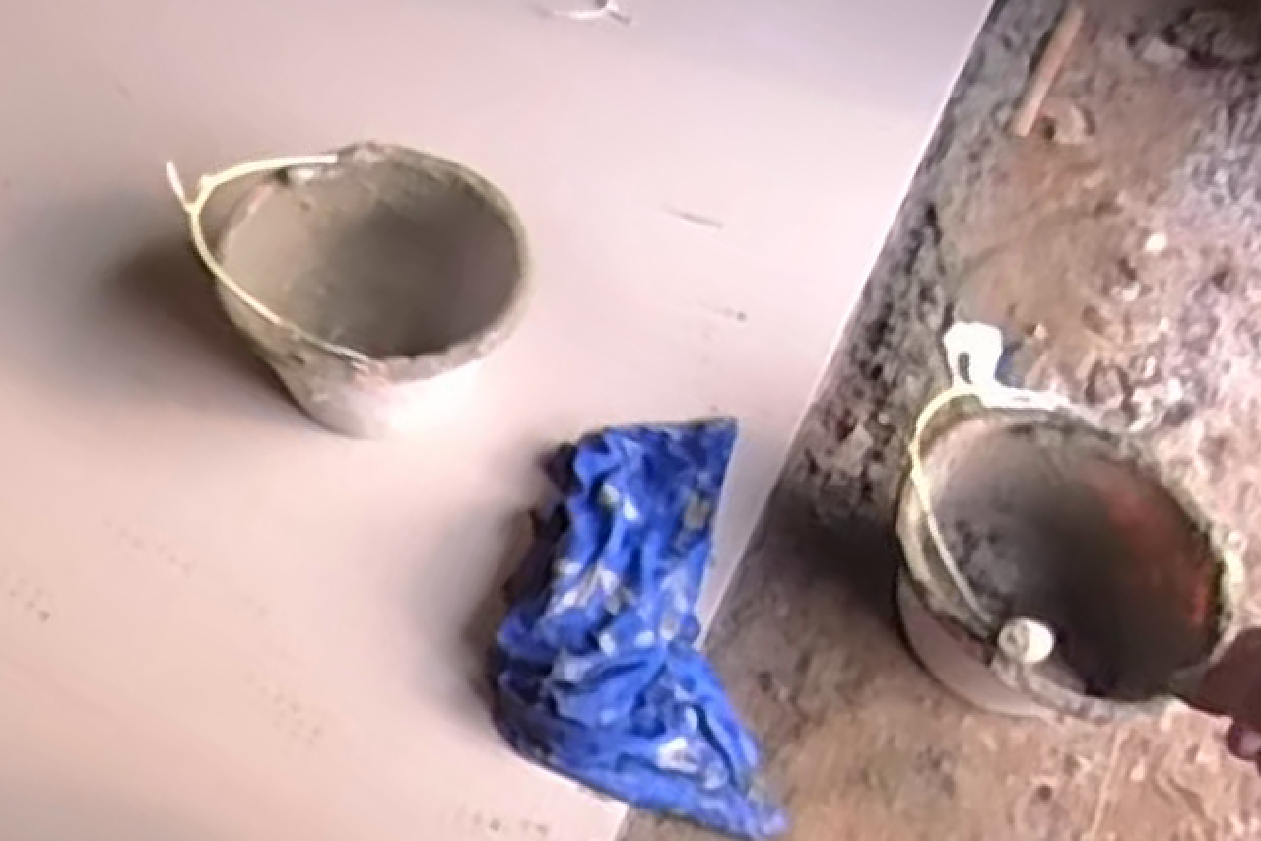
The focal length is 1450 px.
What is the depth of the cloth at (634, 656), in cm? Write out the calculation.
Opposite edges: (695, 419), (745, 840)
True span ≈ 39.4 cm
Span in the image = √((745 − 695)² + (840 − 419)²) = 424 px
Depth = focal length × true span / span in the image = 1450 × 39.4 / 424 = 134.7 cm
